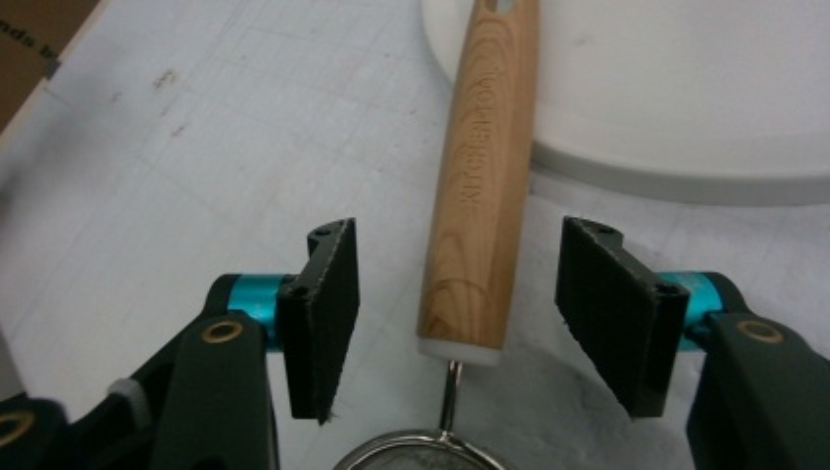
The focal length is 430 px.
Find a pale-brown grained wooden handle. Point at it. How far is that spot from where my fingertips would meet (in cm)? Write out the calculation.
Where the fingertips would meet: at (448, 259), depth ≈ 11.2 cm
Pale-brown grained wooden handle: at (482, 183), depth ≈ 10.4 cm
Forward = object depth − fingertip depth = 10.4 − 11.2 = -0.8 cm
Right of the fingertips ≈ 0.8 cm
Down from the fingertips ≈ -1.9 cm
Distance = √(forward² + right² + down²) = √((-0.8)² + 0.8² + (-1.9)²) = 2.2 cm
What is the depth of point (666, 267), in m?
0.10
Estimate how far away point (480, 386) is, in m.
0.11
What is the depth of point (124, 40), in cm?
31.8
